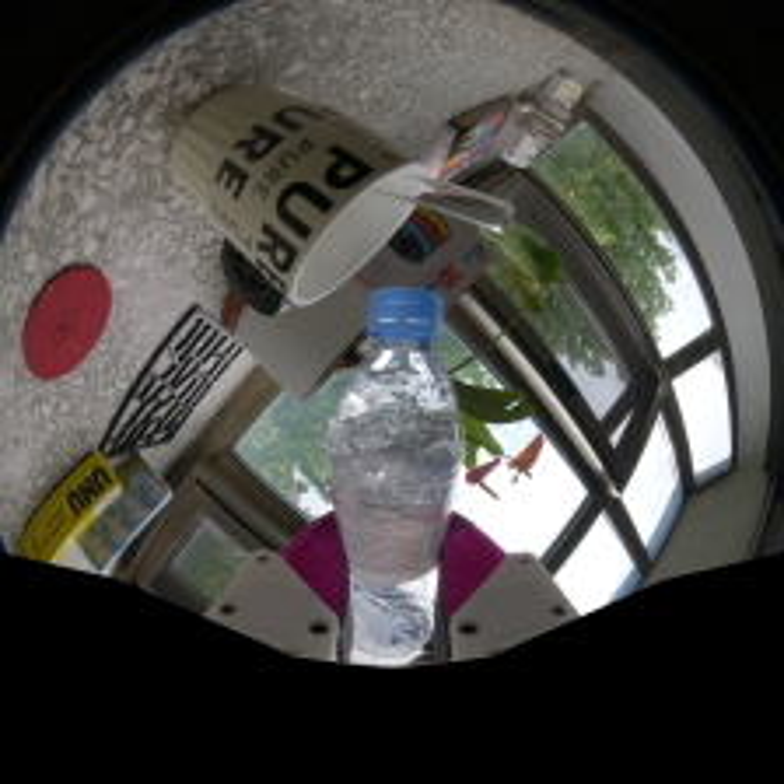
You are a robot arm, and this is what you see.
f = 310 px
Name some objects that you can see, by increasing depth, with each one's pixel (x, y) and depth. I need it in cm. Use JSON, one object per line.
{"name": "white cup with lettering", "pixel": [299, 187], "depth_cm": 8.4}
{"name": "black tape roll", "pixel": [246, 281], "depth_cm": 16.9}
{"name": "black patterned trivet", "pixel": [197, 351], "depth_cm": 33.2}
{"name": "white cardboard box", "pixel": [432, 250], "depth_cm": 42.3}
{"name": "green potted plant", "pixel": [530, 264], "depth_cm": 43.2}

